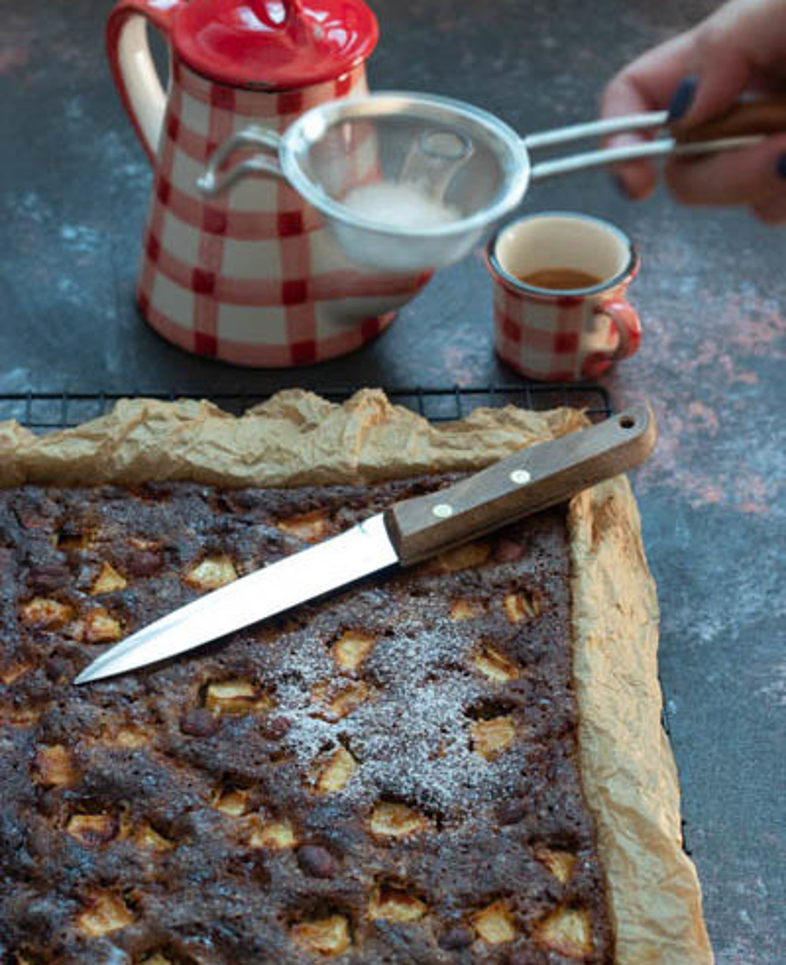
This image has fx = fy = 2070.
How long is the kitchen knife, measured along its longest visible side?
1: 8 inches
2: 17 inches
1: 8 inches
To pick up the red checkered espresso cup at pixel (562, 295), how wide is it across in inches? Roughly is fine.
2 inches.
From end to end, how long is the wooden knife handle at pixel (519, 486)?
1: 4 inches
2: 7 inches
1: 4 inches
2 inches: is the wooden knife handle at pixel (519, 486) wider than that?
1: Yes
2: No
2: No
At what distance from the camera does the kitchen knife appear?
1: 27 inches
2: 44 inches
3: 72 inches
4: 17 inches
1: 27 inches
